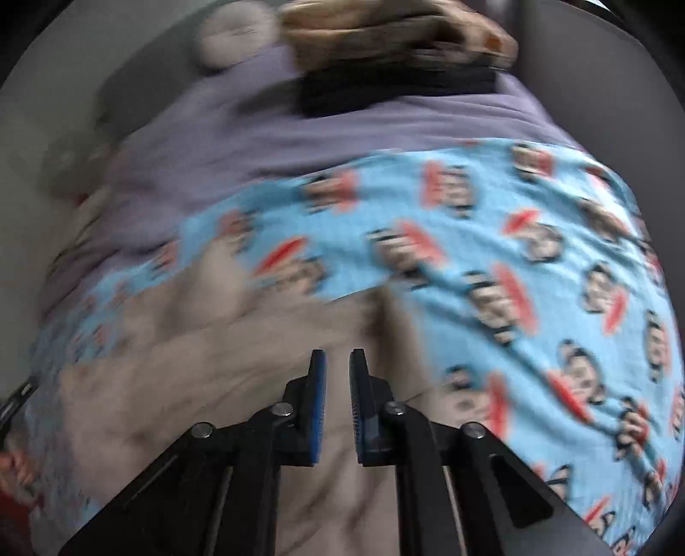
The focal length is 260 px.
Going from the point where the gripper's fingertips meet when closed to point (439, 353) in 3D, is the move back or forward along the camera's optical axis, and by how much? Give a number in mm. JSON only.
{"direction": "forward", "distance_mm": 79}

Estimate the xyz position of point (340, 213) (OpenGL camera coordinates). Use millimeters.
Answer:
(5, 80, -264)

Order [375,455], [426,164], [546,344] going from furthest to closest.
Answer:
1. [426,164]
2. [546,344]
3. [375,455]

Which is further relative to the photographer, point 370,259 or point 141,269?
point 141,269

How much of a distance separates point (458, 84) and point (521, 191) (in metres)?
0.272

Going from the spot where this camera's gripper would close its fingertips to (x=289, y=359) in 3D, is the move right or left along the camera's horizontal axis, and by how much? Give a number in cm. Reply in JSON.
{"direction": "left", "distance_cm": 3.6}

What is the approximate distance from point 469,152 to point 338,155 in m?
0.169

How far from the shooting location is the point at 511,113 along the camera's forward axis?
0.883ft

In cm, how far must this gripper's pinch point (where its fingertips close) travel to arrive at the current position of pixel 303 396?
4.4

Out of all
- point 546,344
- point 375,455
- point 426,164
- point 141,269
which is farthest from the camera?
point 141,269

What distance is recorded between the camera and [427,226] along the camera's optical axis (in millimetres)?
242

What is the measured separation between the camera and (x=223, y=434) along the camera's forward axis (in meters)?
0.067

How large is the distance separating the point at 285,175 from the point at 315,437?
0.323 metres

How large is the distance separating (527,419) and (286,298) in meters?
0.245

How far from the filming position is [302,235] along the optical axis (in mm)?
263

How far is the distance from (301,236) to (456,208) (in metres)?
0.164

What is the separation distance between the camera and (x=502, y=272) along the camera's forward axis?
218 millimetres

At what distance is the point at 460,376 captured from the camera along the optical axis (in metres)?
0.198

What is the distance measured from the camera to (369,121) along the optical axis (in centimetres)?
33.5

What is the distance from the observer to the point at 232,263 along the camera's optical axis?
0.839ft

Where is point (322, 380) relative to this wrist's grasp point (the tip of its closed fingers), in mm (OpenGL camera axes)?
(-6, 3, 34)

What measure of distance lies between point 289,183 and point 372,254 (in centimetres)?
13.7

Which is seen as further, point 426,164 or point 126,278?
point 126,278

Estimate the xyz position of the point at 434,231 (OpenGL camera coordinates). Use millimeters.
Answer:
(96, 58, -239)

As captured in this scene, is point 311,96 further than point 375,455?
Yes

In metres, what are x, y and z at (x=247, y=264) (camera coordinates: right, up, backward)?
(-0.094, 0.028, -0.267)

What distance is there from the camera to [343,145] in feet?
1.048
